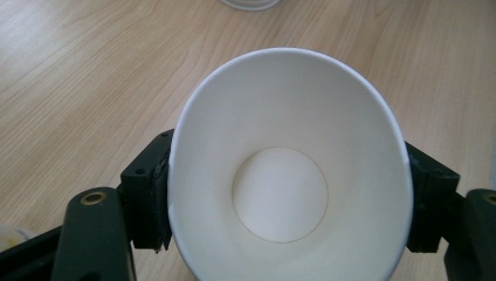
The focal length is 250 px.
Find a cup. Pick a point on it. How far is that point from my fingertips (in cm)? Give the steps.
Where the fingertips would meet: at (270, 145), depth ~ 11.2 cm
Cup: at (289, 170), depth ~ 12.7 cm
Forward = object depth - fingertip depth = 12.7 - 11.2 = 1.5 cm
Right of the fingertips ~ 1.1 cm
Down from the fingertips ~ 1.3 cm
Straight-line distance = sqrt(forward**2 + right**2 + down**2) = sqrt(1.5**2 + 1.1**2 + 1.3**2) = 2.3 cm
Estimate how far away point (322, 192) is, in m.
0.118
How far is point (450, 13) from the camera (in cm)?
26.3
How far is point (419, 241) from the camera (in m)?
0.071
